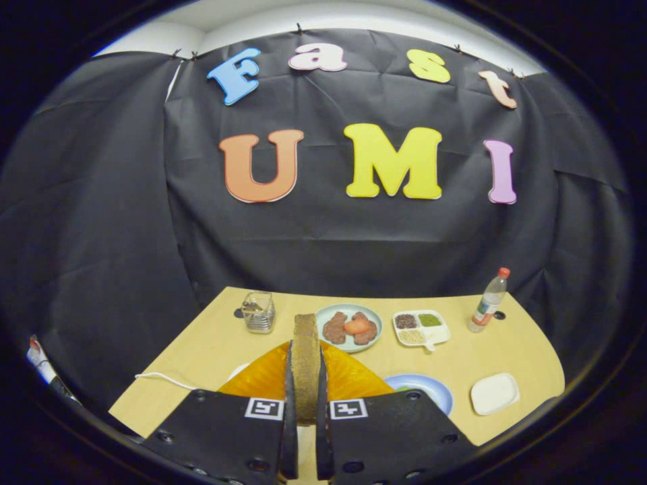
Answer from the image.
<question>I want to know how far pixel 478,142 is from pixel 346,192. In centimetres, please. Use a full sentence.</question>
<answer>Taking depth into account, pixel 478,142 and pixel 346,192 are 63.1 cm apart.</answer>
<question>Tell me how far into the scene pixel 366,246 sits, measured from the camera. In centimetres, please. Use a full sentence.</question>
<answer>In this image, the depth of pixel 366,246 is roughly 80.4 cm.</answer>
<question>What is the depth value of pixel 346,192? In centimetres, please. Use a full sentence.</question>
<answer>From where the picture was taken, pixel 346,192 is about 76.4 cm away.</answer>
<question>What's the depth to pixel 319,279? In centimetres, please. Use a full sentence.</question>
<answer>Measured from the camera, pixel 319,279 is 85.1 cm away.</answer>
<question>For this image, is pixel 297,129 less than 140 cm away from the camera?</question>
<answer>yes</answer>
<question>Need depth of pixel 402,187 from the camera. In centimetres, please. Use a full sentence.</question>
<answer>Relative to the camera, pixel 402,187 sits at a depth of 73.9 cm.</answer>
